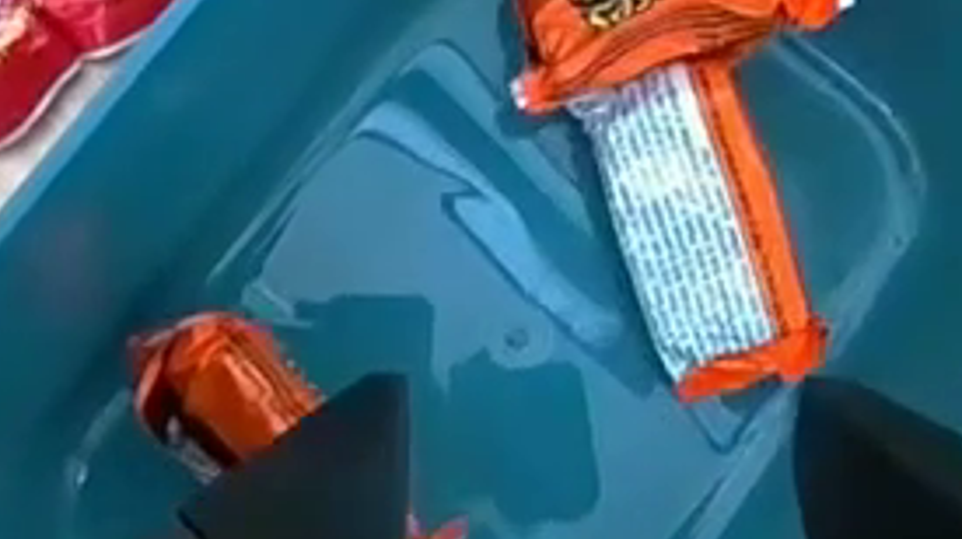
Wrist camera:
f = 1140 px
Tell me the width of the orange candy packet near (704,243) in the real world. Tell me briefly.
Just about 3.2 cm.

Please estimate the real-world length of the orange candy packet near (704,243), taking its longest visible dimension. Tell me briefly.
My estimate is 6.4 cm.

